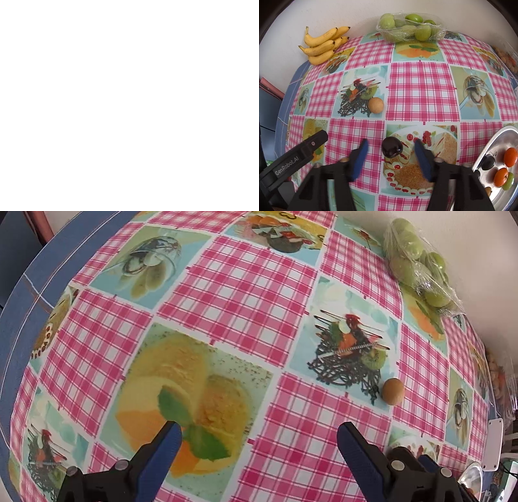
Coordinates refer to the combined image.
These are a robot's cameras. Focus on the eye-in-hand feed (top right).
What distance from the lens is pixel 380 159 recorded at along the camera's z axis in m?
0.143

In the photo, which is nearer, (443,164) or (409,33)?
(443,164)

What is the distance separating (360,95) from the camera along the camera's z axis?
18.7 centimetres

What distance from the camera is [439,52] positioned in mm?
181

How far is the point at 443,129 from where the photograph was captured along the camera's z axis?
5.39 inches

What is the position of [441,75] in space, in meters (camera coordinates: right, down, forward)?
(0.099, -0.076, 0.164)

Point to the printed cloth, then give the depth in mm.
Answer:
(422, 87), 164 mm

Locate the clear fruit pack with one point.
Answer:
(411, 28)

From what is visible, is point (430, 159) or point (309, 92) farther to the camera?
point (309, 92)

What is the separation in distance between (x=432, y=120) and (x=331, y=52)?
374 mm

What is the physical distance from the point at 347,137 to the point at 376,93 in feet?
0.317

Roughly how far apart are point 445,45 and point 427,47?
0.188ft

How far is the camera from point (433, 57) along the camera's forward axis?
17.9cm

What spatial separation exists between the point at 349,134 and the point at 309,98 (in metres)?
0.209

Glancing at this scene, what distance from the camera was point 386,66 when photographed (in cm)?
19.6

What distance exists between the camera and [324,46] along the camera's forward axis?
0.224m

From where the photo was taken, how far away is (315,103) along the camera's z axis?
0.716ft

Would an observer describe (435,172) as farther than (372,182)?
No

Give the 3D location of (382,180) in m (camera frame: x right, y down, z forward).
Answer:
(-0.013, 0.104, 0.131)
